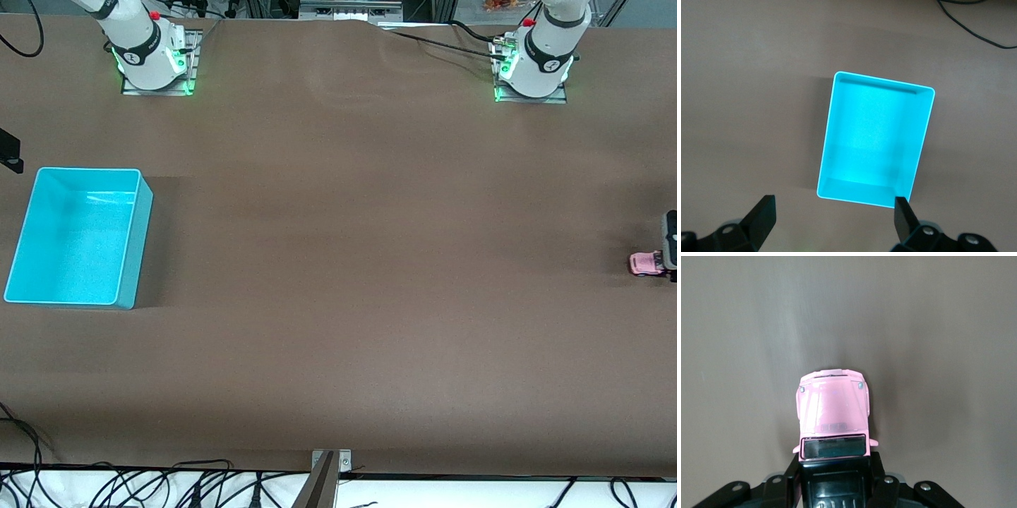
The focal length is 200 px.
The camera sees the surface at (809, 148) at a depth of 596 millimeters.
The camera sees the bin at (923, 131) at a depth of 510 millimeters.
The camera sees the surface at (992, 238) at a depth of 653 millimeters.
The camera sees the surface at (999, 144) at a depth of 601 millimeters.
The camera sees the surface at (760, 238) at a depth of 124 millimeters.
